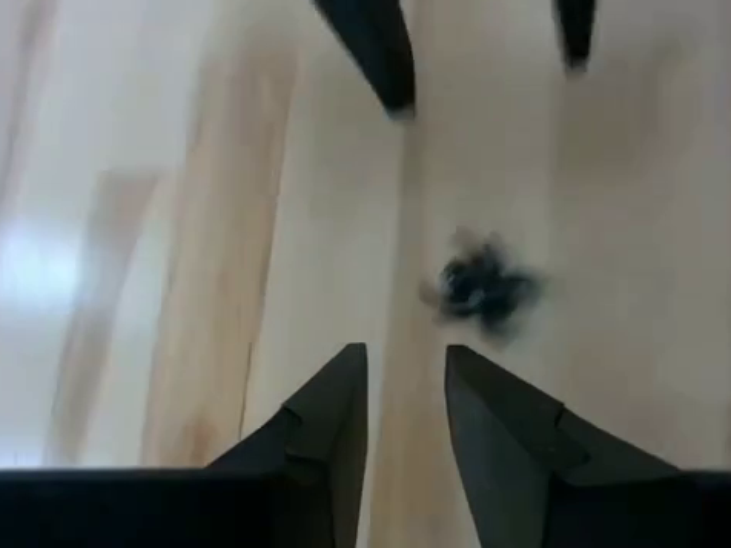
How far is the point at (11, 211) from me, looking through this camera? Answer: Relative to the camera, the point at (11, 211) sits at a depth of 8.5 inches.
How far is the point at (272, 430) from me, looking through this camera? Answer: Relative to the camera, the point at (272, 430) sits at a depth of 2.6 inches.
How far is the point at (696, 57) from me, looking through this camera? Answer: Relative to the camera, the point at (696, 57) sits at a depth of 5.4 inches.
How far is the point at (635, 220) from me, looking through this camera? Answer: Relative to the camera, the point at (635, 220) sits at a depth of 5.3 inches.
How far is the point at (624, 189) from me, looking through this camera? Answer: Relative to the camera, the point at (624, 189) sits at a depth of 5.4 inches.
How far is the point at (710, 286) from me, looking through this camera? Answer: Relative to the camera, the point at (710, 286) sits at a depth of 5.0 inches.
